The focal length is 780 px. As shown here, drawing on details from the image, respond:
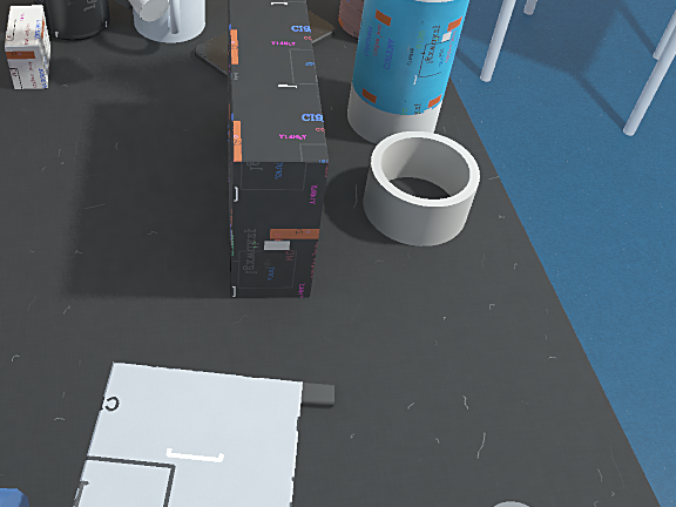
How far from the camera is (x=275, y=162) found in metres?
0.50

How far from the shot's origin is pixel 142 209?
654 millimetres

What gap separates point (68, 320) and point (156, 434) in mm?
317

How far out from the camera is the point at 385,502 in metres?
0.51

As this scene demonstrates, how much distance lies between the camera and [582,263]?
164.1 cm

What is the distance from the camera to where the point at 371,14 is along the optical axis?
659mm

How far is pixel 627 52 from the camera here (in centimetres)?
218.8

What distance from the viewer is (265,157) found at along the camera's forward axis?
50.0 centimetres

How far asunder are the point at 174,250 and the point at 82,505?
14.82 inches

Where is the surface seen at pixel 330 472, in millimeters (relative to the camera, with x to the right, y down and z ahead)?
(-5, 146, 520)

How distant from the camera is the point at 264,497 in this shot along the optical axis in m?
0.28

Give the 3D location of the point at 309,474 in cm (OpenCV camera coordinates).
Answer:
(-1.9, 14.7, 51.7)

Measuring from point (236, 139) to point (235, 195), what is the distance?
0.04 m

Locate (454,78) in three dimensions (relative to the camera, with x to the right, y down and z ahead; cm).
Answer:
(30.1, -45.3, 202.0)

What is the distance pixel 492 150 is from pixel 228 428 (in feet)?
5.37

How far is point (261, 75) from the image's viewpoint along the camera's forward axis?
55.5cm
